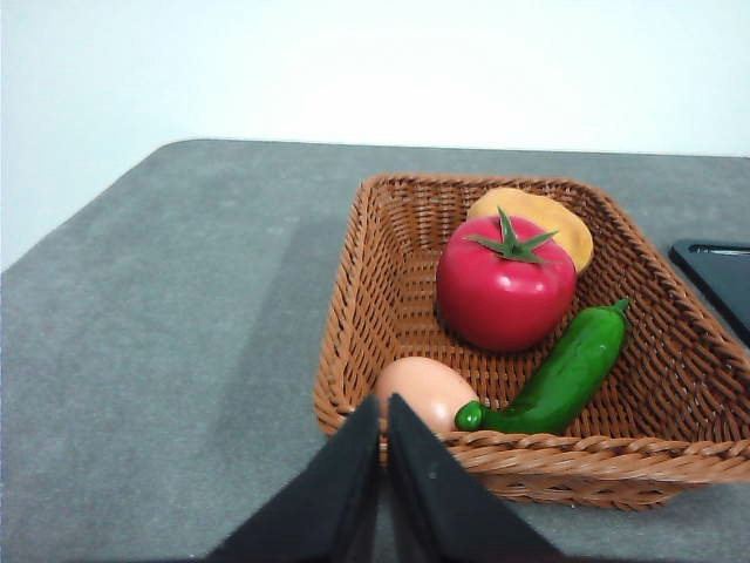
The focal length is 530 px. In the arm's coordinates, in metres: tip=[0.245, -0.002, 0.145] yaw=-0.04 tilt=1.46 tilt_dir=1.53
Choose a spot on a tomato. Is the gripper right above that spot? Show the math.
Tomato: pixel (504, 293)
Where the gripper would land: below the picture
Gap right in the picture ≈ 0.065 m
Gap up in the picture ≈ 0.160 m
Picture right, in the arm's axes = (cos(yaw), sin(yaw)) = (cos(-0.04), sin(-0.04)) = (0.999, -0.040)
Picture up, in the arm's axes = (-sin(yaw), cos(yaw)) = (0.040, 0.999)
Move = gap right × picture right + gap up × picture up = 0.065 × (0.999, -0.040) + 0.160 × (0.040, 0.999) = (0.071, 0.157) m
New position = tip + move = (0.245, -0.002) + (0.071, 0.157) = (0.316, 0.155) m
Length of the move = √(0.071² + 0.157²) = 0.172 m
Lined up (within 0.02 m)? 0.172 ≥ 0.02, so no
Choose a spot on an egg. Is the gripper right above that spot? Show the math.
Egg: pixel (434, 389)
Where the gripper would land: below the picture
Gap right in the picture ≈ 0.023 m
Gap up in the picture ≈ 0.102 m
Picture right, in the arm's axes = (cos(yaw), sin(yaw)) = (cos(-0.04), sin(-0.04)) = (0.999, -0.040)
Picture up, in the arm's axes = (-sin(yaw), cos(yaw)) = (0.040, 0.999)
Move = gap right × picture right + gap up × picture up = 0.023 × (0.999, -0.040) + 0.102 × (0.040, 0.999) = (0.027, 0.101) m
New position = tip + move = (0.245, -0.002) + (0.027, 0.101) = (0.272, 0.099) m
Length of the move = √(0.027² + 0.101²) = 0.105 m
Lined up (within 0.02 m)? 0.105 ≥ 0.02, so no
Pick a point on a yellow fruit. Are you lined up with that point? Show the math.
Yellow fruit: pixel (545, 211)
Where the gripper would land: below the picture
Gap right in the picture ≈ 0.113 m
Gap up in the picture ≈ 0.263 m
Picture right, in the arm's axes = (cos(yaw), sin(yaw)) = (cos(-0.04), sin(-0.04)) = (0.999, -0.040)
Picture up, in the arm's axes = (-sin(yaw), cos(yaw)) = (0.040, 0.999)
Move = gap right × picture right + gap up × picture up = 0.113 × (0.999, -0.040) + 0.263 × (0.040, 0.999) = (0.123, 0.258) m
New position = tip + move = (0.245, -0.002) + (0.123, 0.258) = (0.368, 0.256) m
Length of the move = √(0.123² + 0.258²) = 0.286 m
Lined up (within 0.02 m)? 0.286 ≥ 0.02, so no
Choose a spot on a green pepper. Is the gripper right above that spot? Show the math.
Green pepper: pixel (556, 393)
Where the gripper would land: below the picture
Gap right in the picture ≈ 0.086 m
Gap up in the picture ≈ 0.119 m
Picture right, in the arm's axes = (cos(yaw), sin(yaw)) = (cos(-0.04), sin(-0.04)) = (0.999, -0.040)
Picture up, in the arm's axes = (-sin(yaw), cos(yaw)) = (0.040, 0.999)
Move = gap right × picture right + gap up × picture up = 0.086 × (0.999, -0.040) + 0.119 × (0.040, 0.999) = (0.091, 0.115) m
New position = tip + move = (0.245, -0.002) + (0.091, 0.115) = (0.336, 0.113) m
Length of the move = √(0.091² + 0.115²) = 0.147 m
Lined up (within 0.02 m)? 0.147 ≥ 0.02, so no
